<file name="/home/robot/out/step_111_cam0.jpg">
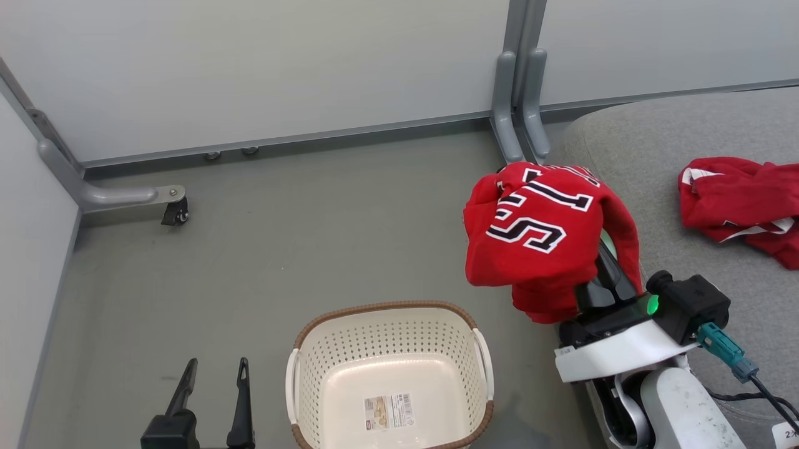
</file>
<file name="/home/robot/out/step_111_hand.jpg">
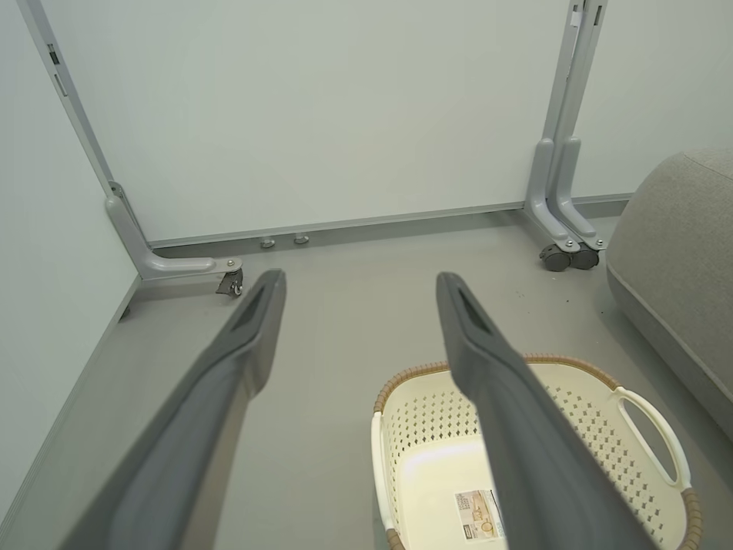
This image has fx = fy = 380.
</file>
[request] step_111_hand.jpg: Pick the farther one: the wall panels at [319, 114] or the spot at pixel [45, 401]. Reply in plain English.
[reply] Probably the wall panels at [319, 114].
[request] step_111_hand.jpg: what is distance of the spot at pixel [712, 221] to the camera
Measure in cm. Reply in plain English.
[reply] Maybe 48.6 centimetres.
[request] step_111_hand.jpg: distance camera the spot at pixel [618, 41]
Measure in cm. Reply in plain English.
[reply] The spot at pixel [618, 41] sits about 75.3 centimetres away.
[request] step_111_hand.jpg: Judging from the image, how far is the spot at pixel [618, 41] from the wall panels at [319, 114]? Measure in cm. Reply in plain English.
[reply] Just about 62.9 centimetres.
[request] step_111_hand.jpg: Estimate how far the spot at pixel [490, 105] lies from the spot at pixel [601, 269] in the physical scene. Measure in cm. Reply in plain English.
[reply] I get 43.6 centimetres.
